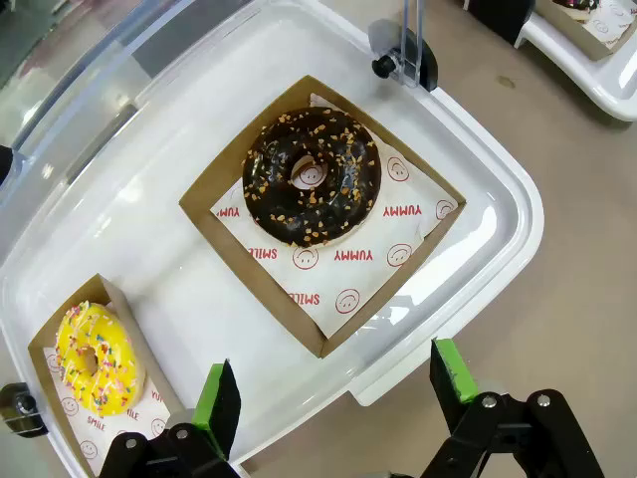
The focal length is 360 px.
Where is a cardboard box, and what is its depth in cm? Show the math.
Position in the image: (222, 173)
Endpoints: (239, 134), (399, 286)
Span in pixels = √((399 - 239)² + (286 - 134)²) = 221 px
Physical span ≈ 14.8 cm
Distance from the camera = focal length × physical span / span in pixels = 360 × 14.8 / 221 = 24.1 cm
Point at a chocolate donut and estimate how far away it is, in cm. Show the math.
Position in the image: (313, 216)
Endpoints: (243, 177), (380, 177)
Span in pixels = 380 - 243 = 137 px
Physical span ≈ 9.0 cm
Distance from the camera = focal length × physical span / span in pixels = 360 × 9.0 / 137 = 23.6 cm
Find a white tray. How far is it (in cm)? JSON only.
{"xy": [115, 224], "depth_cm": 28.1}
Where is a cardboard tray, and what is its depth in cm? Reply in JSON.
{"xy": [584, 40], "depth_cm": 21.2}
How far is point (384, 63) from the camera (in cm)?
21.0
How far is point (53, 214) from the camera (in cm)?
28.5
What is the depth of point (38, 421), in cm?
23.8
